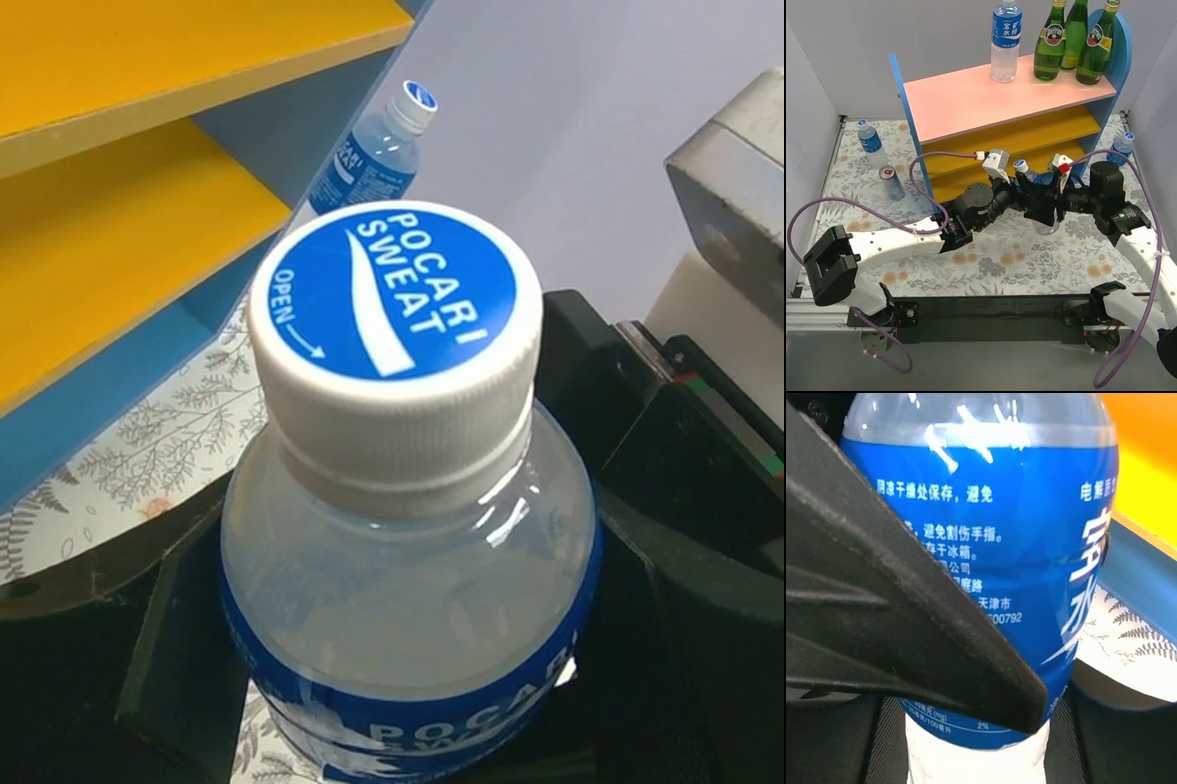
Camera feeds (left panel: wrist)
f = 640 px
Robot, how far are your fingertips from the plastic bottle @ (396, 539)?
7.3 cm
